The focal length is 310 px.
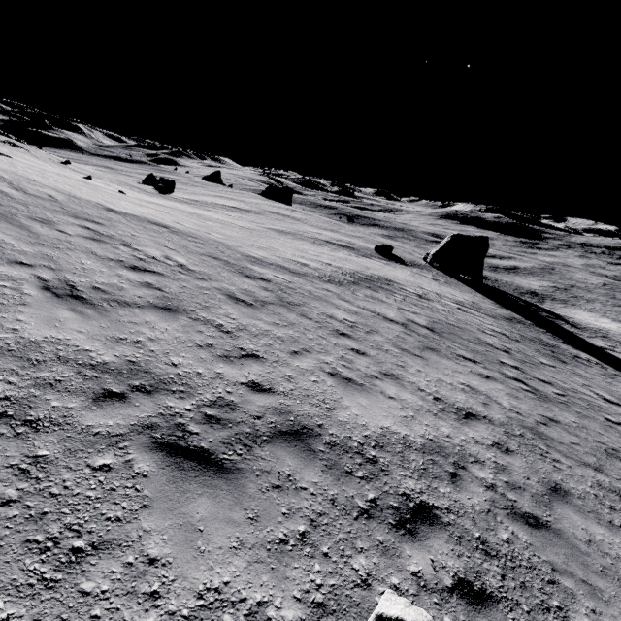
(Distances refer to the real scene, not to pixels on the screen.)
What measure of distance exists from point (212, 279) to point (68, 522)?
781 cm

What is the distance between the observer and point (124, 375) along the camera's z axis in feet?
15.6

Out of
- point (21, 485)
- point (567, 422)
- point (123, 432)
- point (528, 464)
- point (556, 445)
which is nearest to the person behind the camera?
point (21, 485)

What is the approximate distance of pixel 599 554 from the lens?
5.39 meters

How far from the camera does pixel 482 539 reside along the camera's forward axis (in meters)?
4.75

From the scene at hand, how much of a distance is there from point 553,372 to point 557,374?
0.59ft

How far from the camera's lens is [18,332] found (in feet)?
15.0

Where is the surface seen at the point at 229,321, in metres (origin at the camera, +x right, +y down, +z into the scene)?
(-2.04, 0.28, 7.80)

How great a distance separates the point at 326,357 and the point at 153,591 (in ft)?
19.3

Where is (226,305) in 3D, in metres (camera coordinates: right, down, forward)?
(-2.33, -0.15, 8.62)

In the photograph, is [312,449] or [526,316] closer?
[312,449]

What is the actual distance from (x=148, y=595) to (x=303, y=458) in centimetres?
248

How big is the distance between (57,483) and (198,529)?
1.49 metres

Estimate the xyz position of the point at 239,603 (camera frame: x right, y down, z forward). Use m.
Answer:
(-0.67, 2.75, 2.91)

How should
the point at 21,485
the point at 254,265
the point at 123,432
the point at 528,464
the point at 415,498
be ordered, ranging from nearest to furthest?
1. the point at 21,485
2. the point at 123,432
3. the point at 415,498
4. the point at 528,464
5. the point at 254,265

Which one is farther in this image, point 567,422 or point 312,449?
point 567,422

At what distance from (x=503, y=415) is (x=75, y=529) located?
32.2 feet

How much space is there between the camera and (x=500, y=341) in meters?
17.5

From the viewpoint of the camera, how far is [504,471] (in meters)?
6.51

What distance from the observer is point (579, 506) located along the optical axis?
20.9 feet

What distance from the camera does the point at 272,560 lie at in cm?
336

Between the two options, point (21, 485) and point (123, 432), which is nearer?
point (21, 485)

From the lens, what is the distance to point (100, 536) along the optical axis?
2912 mm
